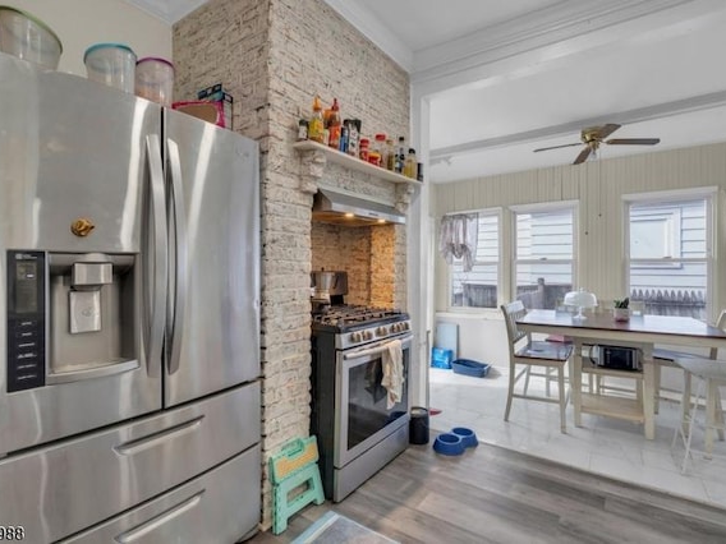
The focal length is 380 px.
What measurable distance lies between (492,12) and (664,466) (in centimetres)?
324

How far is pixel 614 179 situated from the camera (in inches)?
185

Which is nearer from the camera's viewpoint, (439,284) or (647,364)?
(647,364)

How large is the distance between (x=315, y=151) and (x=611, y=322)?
302 cm

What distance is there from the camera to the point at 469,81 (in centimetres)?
283

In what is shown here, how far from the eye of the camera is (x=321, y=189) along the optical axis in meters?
2.25

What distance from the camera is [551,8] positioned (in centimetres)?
244

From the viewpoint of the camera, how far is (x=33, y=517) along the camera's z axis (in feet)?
3.78

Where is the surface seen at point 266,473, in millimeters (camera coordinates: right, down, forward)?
(-488, 1017, 1945)

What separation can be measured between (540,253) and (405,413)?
11.6 feet

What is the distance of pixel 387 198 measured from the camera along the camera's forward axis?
2.91 meters

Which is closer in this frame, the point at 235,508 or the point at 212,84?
the point at 235,508

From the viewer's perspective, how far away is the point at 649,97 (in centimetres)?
324

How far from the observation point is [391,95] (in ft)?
9.64

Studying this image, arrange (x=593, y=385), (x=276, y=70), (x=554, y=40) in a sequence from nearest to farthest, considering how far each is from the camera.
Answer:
(x=276, y=70) → (x=554, y=40) → (x=593, y=385)

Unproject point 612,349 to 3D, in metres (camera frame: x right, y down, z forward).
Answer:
(2.13, 0.66, 3.28)

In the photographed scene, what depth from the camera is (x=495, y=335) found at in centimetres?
538

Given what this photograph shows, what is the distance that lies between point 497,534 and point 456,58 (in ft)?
9.98

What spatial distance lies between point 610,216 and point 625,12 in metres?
3.00

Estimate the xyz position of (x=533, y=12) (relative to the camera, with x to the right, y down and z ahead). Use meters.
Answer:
(1.11, -1.69, 2.49)

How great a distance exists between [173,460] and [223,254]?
2.78ft

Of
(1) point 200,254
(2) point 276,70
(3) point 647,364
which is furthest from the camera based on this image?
(3) point 647,364

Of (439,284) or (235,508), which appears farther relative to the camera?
(439,284)
